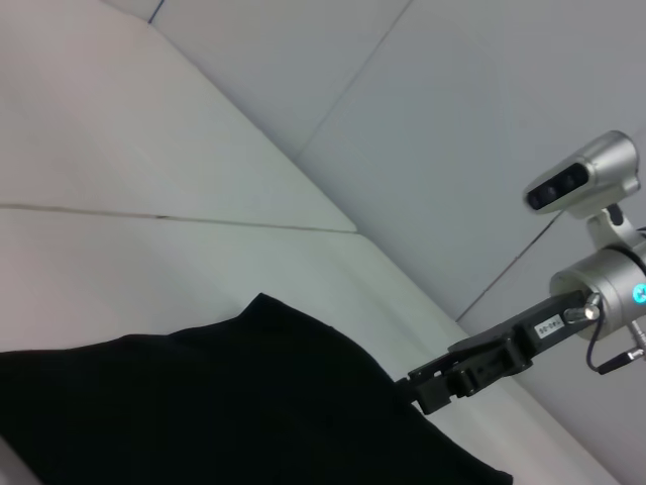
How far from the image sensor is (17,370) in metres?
0.296

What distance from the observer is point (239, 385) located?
397mm

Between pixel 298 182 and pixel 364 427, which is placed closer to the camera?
pixel 364 427

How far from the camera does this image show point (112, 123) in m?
0.613

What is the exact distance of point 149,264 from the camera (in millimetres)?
455

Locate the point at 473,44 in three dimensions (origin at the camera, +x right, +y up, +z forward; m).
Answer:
(0.213, 0.272, 0.839)

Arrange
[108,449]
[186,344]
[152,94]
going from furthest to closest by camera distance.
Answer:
[152,94]
[186,344]
[108,449]

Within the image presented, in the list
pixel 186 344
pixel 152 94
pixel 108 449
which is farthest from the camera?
pixel 152 94

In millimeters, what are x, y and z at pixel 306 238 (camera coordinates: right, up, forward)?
(-12, 8, 724)

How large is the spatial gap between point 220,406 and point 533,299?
0.577 m

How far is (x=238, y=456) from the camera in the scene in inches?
13.53

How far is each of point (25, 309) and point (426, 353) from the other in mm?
459

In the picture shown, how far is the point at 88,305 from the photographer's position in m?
0.372

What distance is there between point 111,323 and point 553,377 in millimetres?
638

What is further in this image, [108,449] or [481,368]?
[481,368]

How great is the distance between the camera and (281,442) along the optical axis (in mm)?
377

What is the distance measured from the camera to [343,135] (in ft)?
3.036

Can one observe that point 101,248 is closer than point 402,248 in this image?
Yes

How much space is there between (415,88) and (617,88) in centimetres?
25.7

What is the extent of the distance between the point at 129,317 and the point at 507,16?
66.5 cm

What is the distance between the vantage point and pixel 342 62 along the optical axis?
0.918 metres

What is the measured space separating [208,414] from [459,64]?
2.153ft

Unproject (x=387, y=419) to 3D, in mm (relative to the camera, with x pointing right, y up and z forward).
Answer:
(55, -135, 478)
